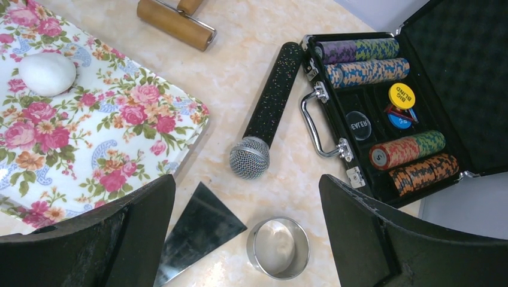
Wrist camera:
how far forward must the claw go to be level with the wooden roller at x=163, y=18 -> Around 292 millimetres
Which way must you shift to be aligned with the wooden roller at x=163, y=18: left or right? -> Left
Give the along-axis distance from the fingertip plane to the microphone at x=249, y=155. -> Around 109 millimetres
